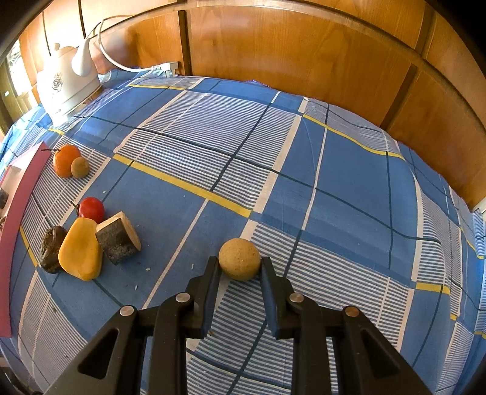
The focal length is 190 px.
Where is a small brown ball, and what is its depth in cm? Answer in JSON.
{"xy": [83, 165], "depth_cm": 14.7}
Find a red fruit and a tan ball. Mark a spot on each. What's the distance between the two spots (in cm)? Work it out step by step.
Red fruit: at (90, 207), depth ≈ 12.0 cm
Tan ball: at (238, 257), depth ≈ 10.8 cm
Offset across the image ≈ 12.7 cm
Depth offset = 12.0 − 10.8 = 1.2 cm
Total distance = √(offset across the image² + depth offset²) = √(12.7² + 1.2²) = 12.8 cm
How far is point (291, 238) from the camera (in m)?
0.135
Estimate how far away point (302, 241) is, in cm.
13.4
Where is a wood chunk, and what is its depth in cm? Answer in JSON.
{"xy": [118, 240], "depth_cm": 10.3}
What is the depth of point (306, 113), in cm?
20.9
